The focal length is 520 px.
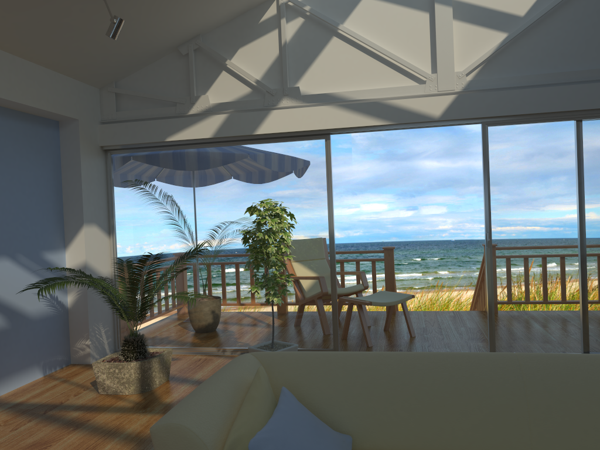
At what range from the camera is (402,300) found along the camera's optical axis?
510cm

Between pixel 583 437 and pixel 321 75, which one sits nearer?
pixel 583 437

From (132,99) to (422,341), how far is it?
3.62 metres

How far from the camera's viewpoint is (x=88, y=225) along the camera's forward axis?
4.73 metres

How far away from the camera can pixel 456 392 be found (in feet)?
6.64

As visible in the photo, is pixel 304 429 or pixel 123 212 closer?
pixel 304 429

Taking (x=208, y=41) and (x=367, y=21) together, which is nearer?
(x=367, y=21)

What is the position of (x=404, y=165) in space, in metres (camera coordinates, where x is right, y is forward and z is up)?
(2.19, 10.90, 1.25)

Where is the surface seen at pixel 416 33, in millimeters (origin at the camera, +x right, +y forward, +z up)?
(990, 4423, 1628)

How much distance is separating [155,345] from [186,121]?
2.15 m

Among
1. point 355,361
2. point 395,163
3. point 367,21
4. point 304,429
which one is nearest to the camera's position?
point 304,429

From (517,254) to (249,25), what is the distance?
3068 mm

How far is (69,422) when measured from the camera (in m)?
3.33

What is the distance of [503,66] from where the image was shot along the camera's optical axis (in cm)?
429

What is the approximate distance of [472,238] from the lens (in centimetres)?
1062

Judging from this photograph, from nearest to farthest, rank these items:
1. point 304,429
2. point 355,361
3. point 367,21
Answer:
point 304,429
point 355,361
point 367,21

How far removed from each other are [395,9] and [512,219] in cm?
203

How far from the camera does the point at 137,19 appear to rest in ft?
13.5

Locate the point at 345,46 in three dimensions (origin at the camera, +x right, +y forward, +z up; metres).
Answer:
(0.40, 4.54, 1.56)

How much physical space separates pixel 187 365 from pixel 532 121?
3.54 metres

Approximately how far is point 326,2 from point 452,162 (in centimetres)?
681

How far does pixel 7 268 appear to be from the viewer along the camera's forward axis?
402 cm

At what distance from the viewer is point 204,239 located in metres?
4.88
